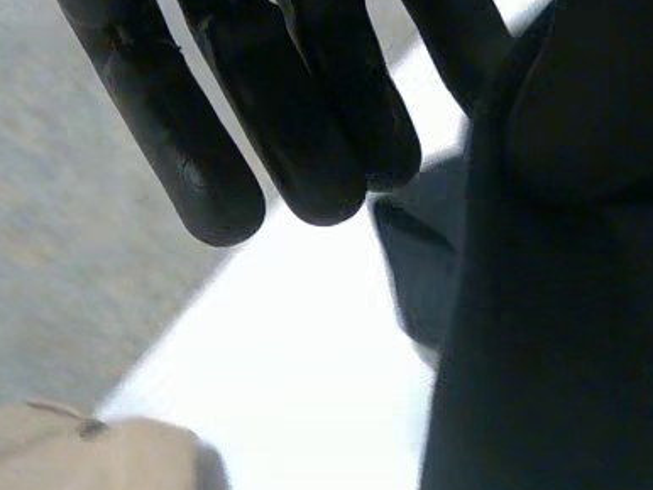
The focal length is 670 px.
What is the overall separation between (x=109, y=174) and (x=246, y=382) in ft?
0.908

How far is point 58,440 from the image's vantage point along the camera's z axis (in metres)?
0.448

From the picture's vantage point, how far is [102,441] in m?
0.416

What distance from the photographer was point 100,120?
62.7 centimetres

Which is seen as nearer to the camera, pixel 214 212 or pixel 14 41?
pixel 214 212

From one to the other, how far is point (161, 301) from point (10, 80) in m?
0.242

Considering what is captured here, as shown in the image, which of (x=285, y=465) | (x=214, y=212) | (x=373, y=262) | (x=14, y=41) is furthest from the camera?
(x=14, y=41)

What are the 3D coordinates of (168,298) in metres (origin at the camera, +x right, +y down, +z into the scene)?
(-0.156, 0.053, 0.683)

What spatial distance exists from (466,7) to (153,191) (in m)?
0.547

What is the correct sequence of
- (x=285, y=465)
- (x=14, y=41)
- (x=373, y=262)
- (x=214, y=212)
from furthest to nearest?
(x=14, y=41), (x=373, y=262), (x=285, y=465), (x=214, y=212)

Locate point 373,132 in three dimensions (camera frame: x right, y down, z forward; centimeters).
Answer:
(1.0, -2.3, 13.6)

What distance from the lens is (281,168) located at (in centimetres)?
13.0

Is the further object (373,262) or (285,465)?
(373,262)

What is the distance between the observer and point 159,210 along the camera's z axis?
66.1cm

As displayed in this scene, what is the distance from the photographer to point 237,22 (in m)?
0.128

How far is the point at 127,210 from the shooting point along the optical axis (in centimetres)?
65.2

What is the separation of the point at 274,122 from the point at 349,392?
259 millimetres

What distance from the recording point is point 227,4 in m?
0.128

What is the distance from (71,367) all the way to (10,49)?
0.297 meters

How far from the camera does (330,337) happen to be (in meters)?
0.422

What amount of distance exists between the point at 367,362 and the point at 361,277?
0.272 feet

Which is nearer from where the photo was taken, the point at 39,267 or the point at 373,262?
the point at 373,262

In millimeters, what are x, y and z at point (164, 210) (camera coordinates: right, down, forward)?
(-155, -34, 662)
